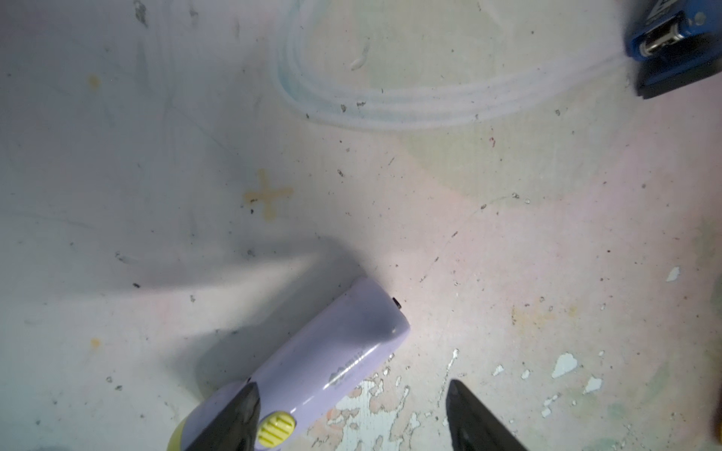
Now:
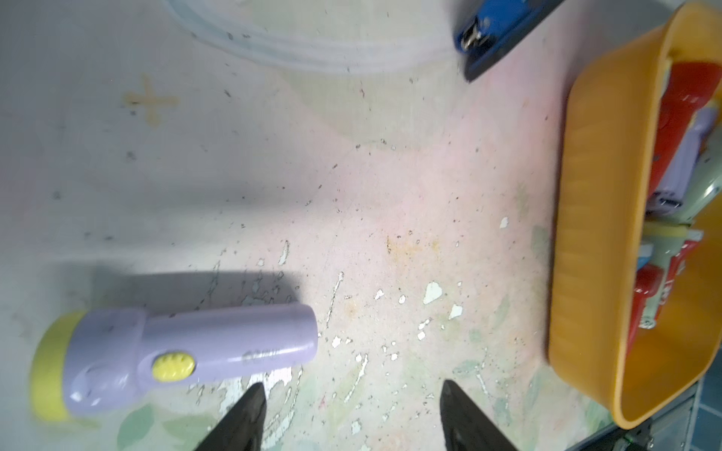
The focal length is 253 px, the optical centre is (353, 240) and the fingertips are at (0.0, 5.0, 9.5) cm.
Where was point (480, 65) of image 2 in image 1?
[677, 76]
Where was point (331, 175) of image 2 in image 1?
[450, 245]
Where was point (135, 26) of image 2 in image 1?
[252, 122]
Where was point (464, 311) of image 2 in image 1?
[605, 384]
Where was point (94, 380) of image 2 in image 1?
out of view
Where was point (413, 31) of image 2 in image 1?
[565, 46]
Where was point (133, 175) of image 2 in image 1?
[252, 272]
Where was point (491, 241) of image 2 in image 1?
[651, 299]
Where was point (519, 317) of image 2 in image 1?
[681, 388]
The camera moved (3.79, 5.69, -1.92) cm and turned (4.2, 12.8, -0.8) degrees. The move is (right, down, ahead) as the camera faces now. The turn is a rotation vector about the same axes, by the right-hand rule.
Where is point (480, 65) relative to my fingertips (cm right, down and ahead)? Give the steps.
In image 1: (677, 76)
Lens distortion: small
Without the rotation = (677, 76) rotated by (-4.2, -12.8, 0.8) degrees = (553, 134)
Shift in x = 553 - 480 = 73 px
Pixels from centre = 553 - 353 = 200 px
Depth = (focal length · move right - pixels from centre · move ahead) / shift = (253 · 3.79 - 200 · (-1.92)) / 73 = (958.87 - (-384)) / 73 = 1342.87 / 73 = 18.4 cm
Right of the camera ≈ 9.3 cm
Down from the camera ≈ -12.0 cm
Offset = (right, down, depth) - fingertips = (9.3, -12.0, 18.4) - (0.0, 5.0, 9.5) = (9.3, -17.0, 8.9) cm
Is that point where the fingertips would close? no
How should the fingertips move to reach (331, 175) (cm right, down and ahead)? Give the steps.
In image 1: (450, 245)
Lens distortion: small
Without the rotation = (450, 245) rotated by (-4.2, -12.8, 0.8) degrees = (389, 264)
Shift in y = 264 - 175 = 89 px
Pixels from centre = 264 - 240 = 24 px
Depth = (focal length · move down - pixels from centre · move ahead) / shift = (253 · 5.69 - 24 · (-1.92)) / 89 = (1439.57 - (-46.08)) / 89 = 1485.65 / 89 = 16.7 cm
Right of the camera ≈ -1.4 cm
Down from the camera ≈ -4.0 cm
Offset = (right, down, depth) - fingertips = (-1.4, -4.0, 16.7) - (0.0, 5.0, 9.5) = (-1.4, -9.0, 7.2) cm
Is that point where the fingertips would close? no
